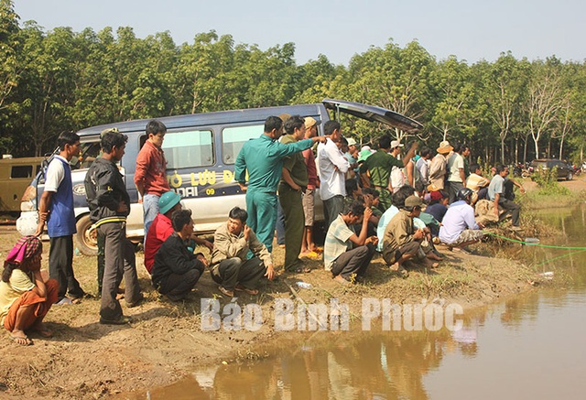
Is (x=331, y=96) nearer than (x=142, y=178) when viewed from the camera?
No

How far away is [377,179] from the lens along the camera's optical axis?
9.92m

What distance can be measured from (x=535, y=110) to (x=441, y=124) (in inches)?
354

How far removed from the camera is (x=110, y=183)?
21.1ft

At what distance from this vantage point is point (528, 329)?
7.25 metres

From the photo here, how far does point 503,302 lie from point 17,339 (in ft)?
19.1

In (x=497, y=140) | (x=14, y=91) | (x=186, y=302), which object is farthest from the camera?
(x=497, y=140)

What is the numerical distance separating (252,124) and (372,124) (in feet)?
98.0

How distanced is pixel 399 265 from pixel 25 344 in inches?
188

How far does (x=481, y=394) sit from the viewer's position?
546 centimetres

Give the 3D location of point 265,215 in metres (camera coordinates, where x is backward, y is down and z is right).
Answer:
(-8.02, 0.19, -0.34)

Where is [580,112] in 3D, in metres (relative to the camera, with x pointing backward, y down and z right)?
(-48.84, -6.48, 21.23)

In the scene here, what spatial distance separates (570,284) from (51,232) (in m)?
7.05

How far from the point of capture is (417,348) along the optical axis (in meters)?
6.76

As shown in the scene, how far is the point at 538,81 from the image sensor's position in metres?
51.6

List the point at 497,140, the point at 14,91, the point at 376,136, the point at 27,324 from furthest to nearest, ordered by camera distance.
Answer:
the point at 497,140 > the point at 376,136 > the point at 14,91 > the point at 27,324

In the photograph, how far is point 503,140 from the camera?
48188mm

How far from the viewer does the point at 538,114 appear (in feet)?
157

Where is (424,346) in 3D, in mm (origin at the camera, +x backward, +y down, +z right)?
(-6809, 1505, 1350)

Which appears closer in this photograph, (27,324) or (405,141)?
(27,324)

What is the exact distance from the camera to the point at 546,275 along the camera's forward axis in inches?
388

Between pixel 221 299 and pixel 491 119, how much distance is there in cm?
4433

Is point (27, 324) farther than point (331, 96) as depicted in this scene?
No
